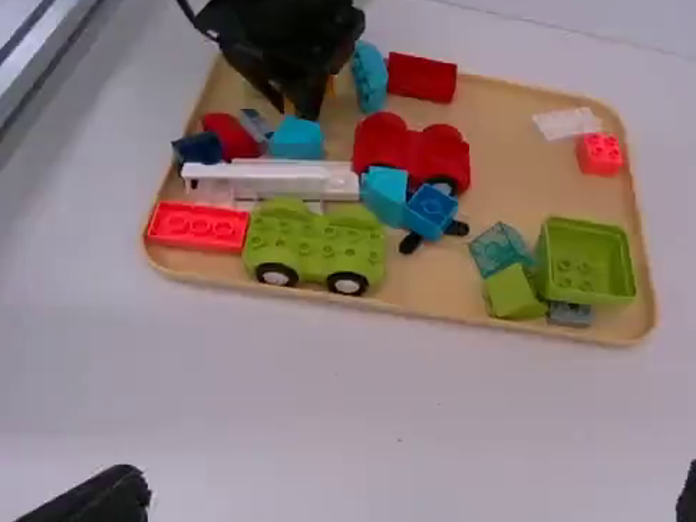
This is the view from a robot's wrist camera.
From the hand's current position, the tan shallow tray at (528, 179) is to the right.
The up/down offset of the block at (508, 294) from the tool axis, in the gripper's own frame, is 105 mm down.
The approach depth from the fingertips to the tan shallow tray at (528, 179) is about 411 mm.
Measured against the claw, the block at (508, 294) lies right.
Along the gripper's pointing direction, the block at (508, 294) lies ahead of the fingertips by 285 mm.
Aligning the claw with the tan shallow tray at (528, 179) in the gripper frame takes 97 mm right and 56 mm down.
